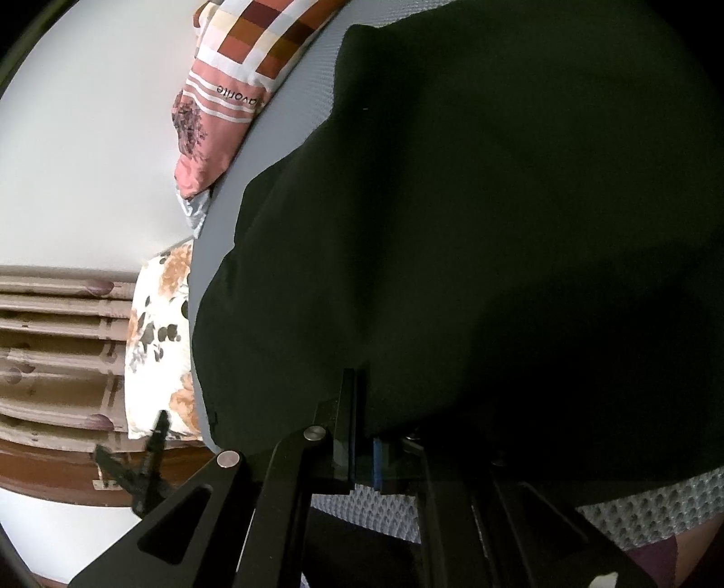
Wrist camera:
**Please tell me the depth of the spot at x=558, y=159 as seen from the camera. Tell me briefly.**
Maybe 0.067 m.

**Check if the spot at x=183, y=343 is closer to camera than the spot at x=210, y=192. Write 1 for yes and 0 for no.**
0

**nearer the camera? the spot at x=322, y=99 or the spot at x=362, y=500
Tell me briefly.**
Should be the spot at x=362, y=500.

